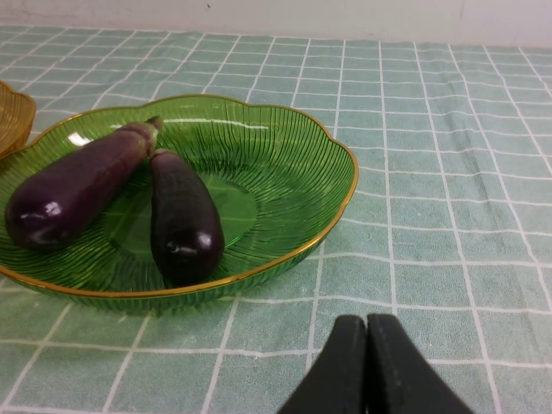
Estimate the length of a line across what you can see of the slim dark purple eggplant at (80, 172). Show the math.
True size ≈ 4.3 cm
Opposite edges: (64, 155), (108, 203)
Size in pixels = sqrt((108 - 64)^2 + (203 - 155)^2) = 65 px
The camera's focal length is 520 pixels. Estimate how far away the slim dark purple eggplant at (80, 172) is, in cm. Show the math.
Distance from the camera = focal length * true size / size in pixels = 520 * 4.3 / 65 = 34.4 cm
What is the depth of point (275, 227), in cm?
37.2
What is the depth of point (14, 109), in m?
0.446
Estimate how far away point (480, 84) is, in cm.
60.5
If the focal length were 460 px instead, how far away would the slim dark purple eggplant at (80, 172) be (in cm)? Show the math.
Distance from the camera = focal length * true size / size in pixels = 460 * 4.3 / 65 = 30.4 cm
